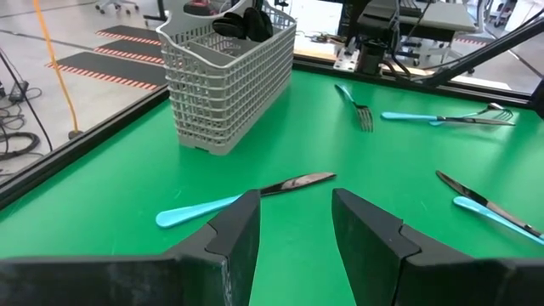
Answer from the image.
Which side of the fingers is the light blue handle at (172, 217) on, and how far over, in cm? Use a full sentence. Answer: For the fingers to line up with the light blue handle at (172, 217), the hand should shift 12.4 cm left.
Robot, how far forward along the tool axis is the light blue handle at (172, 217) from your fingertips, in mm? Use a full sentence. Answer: The light blue handle at (172, 217) lies ahead of the gripper tips, along the gripper axis, by 169 mm.
